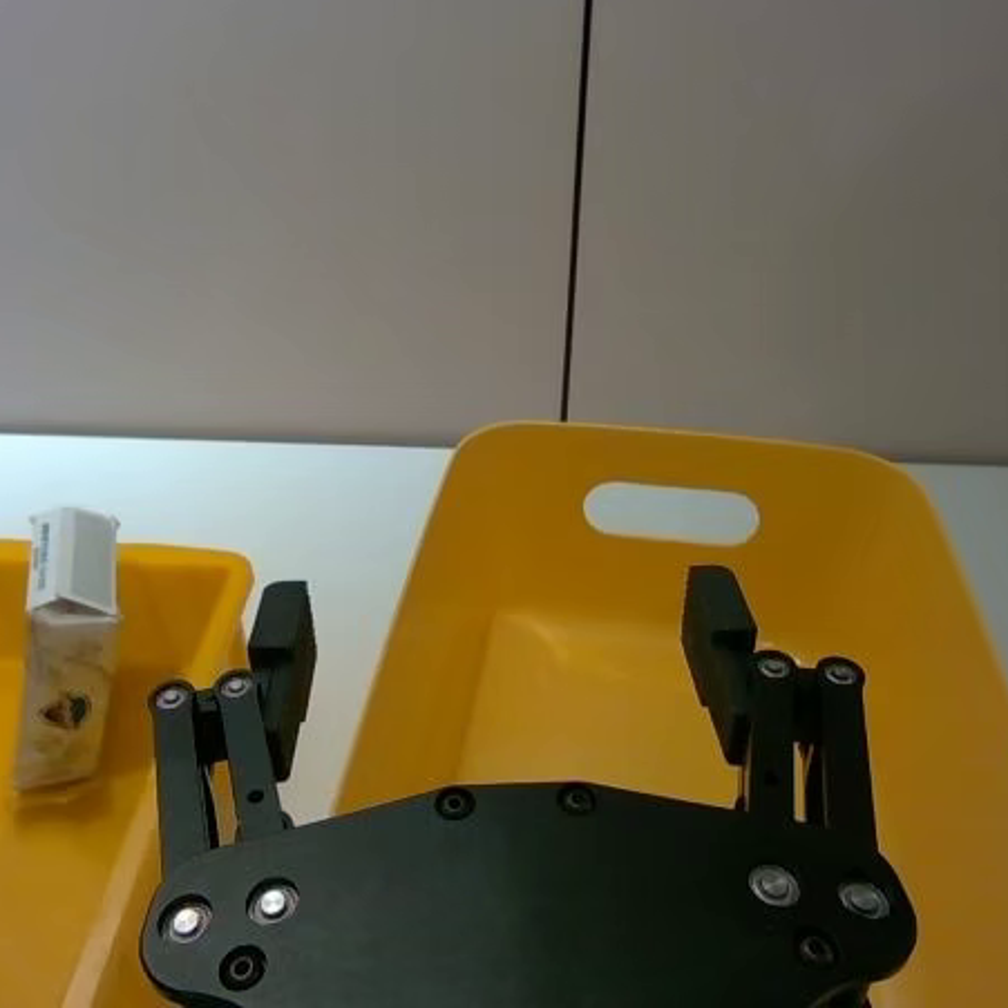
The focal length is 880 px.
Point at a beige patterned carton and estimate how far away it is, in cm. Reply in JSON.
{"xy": [65, 651], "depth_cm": 33.3}
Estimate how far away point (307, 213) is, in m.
0.510
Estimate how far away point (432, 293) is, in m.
0.540
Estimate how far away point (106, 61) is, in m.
0.463
